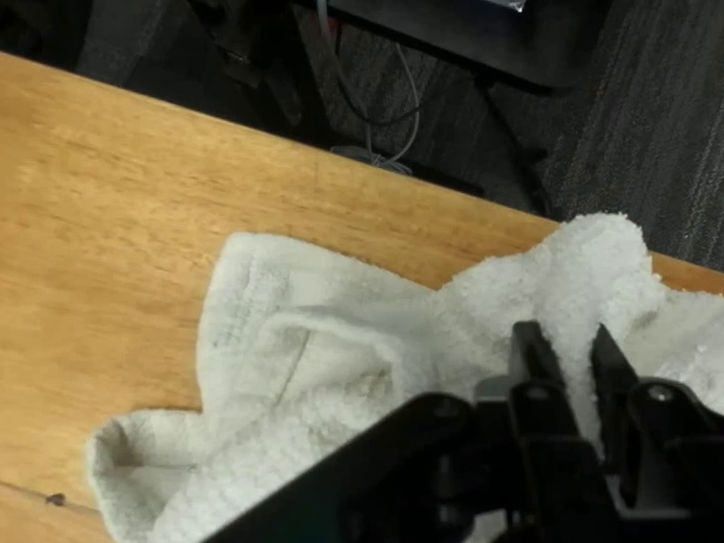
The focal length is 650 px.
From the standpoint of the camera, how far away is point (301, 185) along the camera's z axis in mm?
240

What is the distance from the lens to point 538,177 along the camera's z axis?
1143 mm

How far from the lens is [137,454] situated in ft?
0.754

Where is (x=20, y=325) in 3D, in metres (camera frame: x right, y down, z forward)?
(-0.118, 0.019, 0.243)

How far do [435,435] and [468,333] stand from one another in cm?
7.3

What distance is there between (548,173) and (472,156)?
0.466 feet

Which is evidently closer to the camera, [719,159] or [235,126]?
[235,126]

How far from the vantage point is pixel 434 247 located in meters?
0.233

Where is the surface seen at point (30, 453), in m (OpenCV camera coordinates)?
(-0.112, 0.063, 0.239)

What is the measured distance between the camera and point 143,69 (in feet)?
3.911

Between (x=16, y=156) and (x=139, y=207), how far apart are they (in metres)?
0.047

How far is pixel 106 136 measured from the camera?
24.7cm

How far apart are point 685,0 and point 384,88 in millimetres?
591

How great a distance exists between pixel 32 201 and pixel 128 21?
3.529 feet

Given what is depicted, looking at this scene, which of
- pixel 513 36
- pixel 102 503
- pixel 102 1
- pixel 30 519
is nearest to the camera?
pixel 102 503

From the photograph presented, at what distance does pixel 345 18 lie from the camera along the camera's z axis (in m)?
0.361

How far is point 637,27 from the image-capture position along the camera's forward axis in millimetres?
1157

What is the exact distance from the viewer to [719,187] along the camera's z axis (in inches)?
43.98

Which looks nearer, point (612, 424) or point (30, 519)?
point (612, 424)

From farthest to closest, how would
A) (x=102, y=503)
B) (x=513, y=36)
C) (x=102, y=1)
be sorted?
(x=102, y=1) > (x=513, y=36) > (x=102, y=503)

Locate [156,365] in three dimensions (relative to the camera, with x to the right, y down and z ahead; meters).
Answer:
(-0.071, 0.033, 0.238)

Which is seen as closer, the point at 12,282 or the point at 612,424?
the point at 612,424

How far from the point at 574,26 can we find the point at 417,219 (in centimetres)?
18.3
